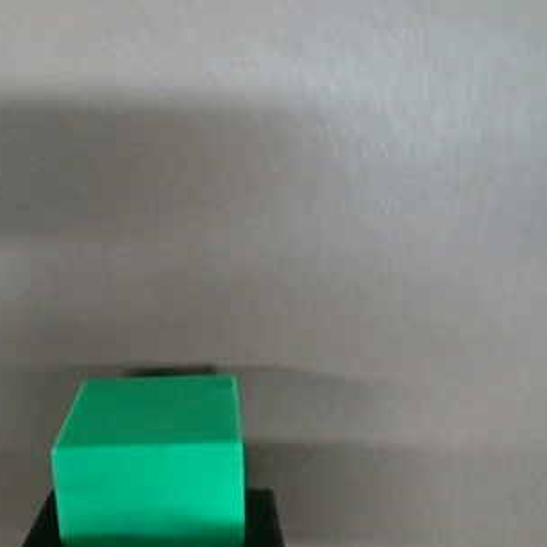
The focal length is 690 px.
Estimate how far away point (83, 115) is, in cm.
15.6
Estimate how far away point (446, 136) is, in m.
0.155
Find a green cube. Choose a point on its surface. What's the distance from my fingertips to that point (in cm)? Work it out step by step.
Where the fingertips would meet: pixel (160, 526), depth ~ 16.4 cm
Green cube: pixel (149, 460), depth ~ 12.7 cm
Ahead = object depth - fingertip depth = 12.7 - 16.4 = -3.7 cm
Right of the fingertips ~ 0.0 cm
Down from the fingertips ~ -2.6 cm
Distance = sqrt(ahead**2 + right**2 + down**2) = sqrt((-3.7)**2 + 0.0**2 + (-2.6)**2) = 4.5 cm
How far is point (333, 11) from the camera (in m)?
0.150
